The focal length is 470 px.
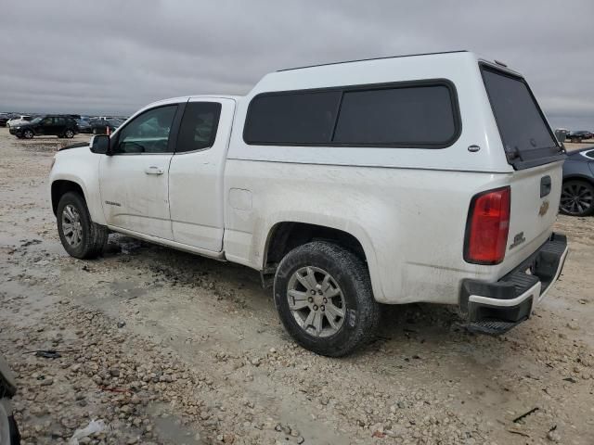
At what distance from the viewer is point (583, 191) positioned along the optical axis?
28.6ft

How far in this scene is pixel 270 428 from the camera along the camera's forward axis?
2.72m

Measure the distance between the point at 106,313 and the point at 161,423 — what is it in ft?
5.54

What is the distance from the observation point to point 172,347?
358 centimetres

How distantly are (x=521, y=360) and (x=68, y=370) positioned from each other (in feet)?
10.6

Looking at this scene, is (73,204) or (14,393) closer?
(14,393)

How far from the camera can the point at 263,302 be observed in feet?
14.8

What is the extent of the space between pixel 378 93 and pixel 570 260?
174 inches

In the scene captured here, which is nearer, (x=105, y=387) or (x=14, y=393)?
(x=14, y=393)

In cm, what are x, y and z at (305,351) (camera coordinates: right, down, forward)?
(7, 98, 357)

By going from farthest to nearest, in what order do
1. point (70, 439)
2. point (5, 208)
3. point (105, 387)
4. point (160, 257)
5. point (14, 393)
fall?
point (5, 208), point (160, 257), point (105, 387), point (70, 439), point (14, 393)

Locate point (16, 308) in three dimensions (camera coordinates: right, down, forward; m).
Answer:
(-2.50, 0.77, 4.21)

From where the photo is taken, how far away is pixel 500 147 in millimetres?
2652

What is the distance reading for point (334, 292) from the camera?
3.30 metres

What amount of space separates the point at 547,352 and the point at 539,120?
1832mm

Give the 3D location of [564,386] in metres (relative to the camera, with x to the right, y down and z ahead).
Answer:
(1.80, 1.10, 3.17)

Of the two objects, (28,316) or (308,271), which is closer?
(308,271)

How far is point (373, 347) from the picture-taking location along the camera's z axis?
367 centimetres

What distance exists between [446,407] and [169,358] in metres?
1.92

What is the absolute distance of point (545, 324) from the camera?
409 centimetres

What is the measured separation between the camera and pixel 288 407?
2.91 m

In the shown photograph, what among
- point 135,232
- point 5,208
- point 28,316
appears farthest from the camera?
point 5,208

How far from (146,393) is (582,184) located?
8.59m
